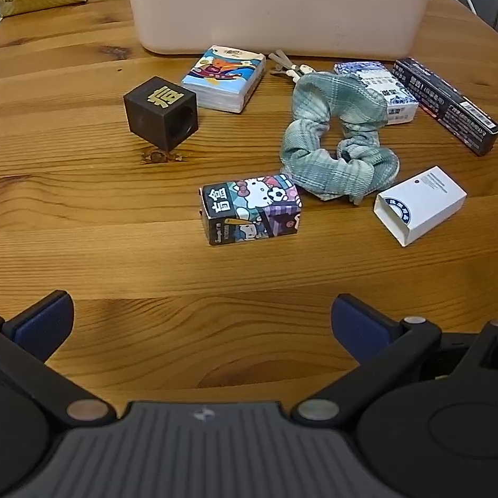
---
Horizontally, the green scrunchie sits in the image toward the right.
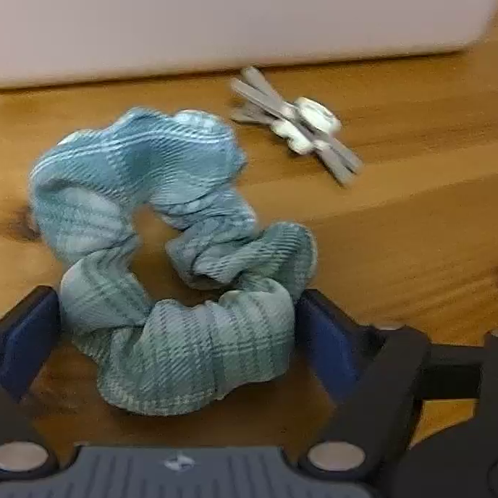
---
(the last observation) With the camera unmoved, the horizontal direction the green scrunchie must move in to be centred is right.
